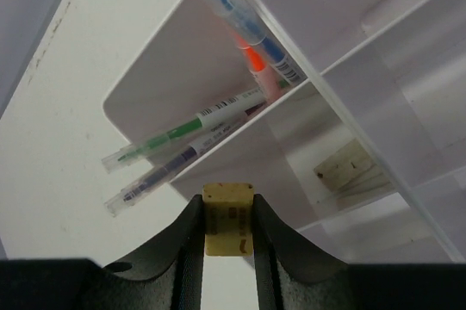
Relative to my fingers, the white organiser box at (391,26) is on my right.
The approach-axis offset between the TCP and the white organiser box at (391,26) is 0.4 inches.
